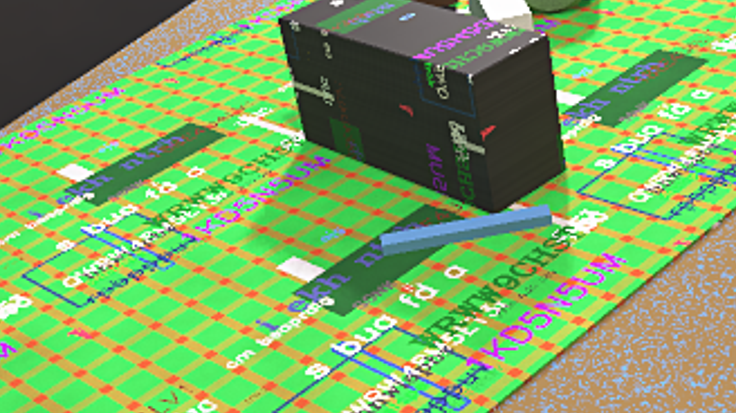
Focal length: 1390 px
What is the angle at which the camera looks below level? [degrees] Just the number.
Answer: 29
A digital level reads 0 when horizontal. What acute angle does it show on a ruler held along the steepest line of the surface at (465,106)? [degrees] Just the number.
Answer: 89
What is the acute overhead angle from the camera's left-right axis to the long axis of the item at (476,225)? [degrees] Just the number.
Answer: 3
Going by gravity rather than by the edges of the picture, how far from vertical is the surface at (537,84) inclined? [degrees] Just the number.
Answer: 0
